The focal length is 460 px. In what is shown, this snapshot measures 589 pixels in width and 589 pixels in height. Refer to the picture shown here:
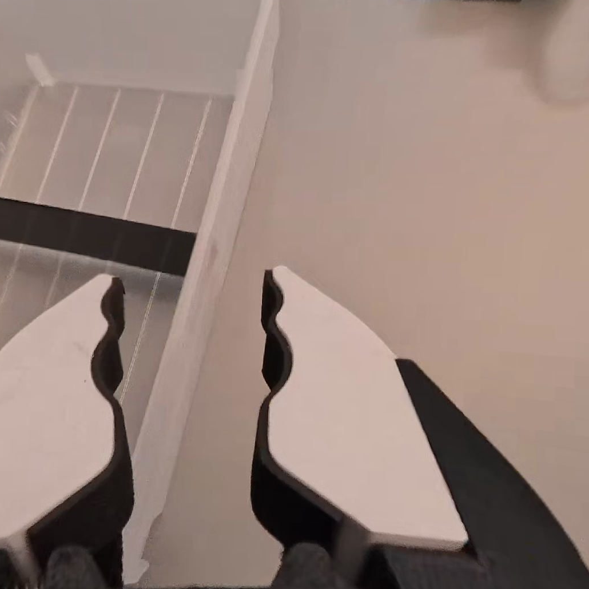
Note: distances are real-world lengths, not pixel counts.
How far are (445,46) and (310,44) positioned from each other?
0.083 meters

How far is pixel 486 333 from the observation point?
267 mm

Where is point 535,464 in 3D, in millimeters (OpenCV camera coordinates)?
(110, 82, 249)

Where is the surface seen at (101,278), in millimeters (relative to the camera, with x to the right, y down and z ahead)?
(-52, -4, 115)

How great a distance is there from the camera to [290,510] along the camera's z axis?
7.0cm

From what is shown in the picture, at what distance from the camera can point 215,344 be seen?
26.5 centimetres

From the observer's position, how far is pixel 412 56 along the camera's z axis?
1.041ft

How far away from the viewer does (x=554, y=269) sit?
276mm

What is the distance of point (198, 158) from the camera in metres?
0.300

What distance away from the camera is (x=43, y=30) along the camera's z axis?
0.894 ft

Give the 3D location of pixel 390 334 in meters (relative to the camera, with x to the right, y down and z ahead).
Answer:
(0.048, 0.022, 0.267)

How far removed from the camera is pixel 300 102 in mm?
310

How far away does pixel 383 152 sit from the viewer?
29.8 centimetres
